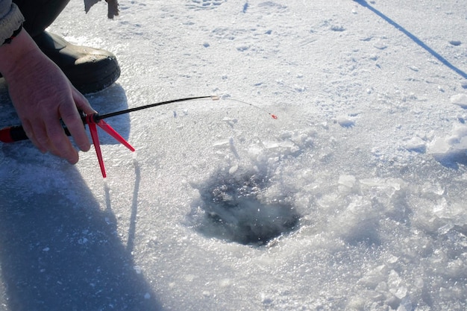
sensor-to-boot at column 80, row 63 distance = 1.47 m
